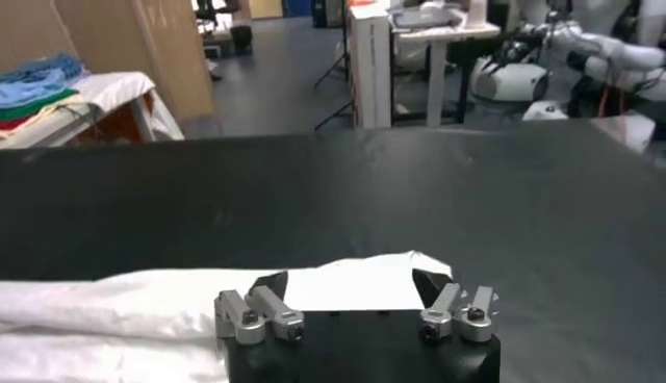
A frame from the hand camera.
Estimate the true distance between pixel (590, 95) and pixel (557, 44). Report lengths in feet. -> 2.1 feet
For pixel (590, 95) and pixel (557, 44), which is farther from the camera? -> pixel (590, 95)
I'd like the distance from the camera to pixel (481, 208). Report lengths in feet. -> 1.4 feet
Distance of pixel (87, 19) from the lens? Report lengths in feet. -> 6.4 feet
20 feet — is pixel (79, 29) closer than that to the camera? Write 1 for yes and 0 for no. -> 1
